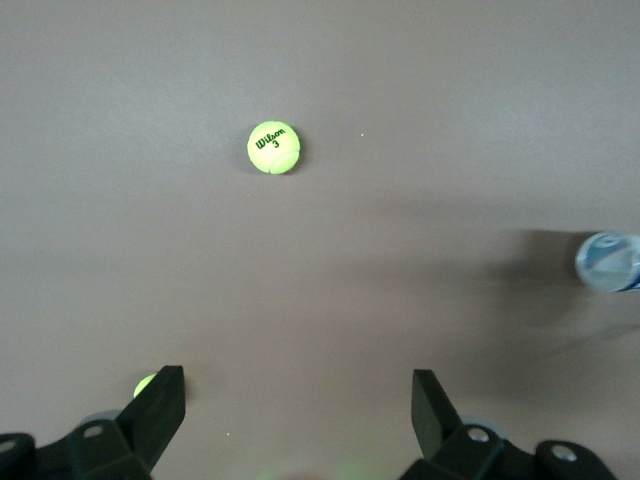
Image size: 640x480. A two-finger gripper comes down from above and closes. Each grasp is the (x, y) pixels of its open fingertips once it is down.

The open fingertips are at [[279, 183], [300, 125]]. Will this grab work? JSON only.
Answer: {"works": false, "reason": "slips"}

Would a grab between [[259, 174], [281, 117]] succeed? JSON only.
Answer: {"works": true}

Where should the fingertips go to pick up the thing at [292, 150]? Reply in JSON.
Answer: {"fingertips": [[268, 180], [281, 114]]}

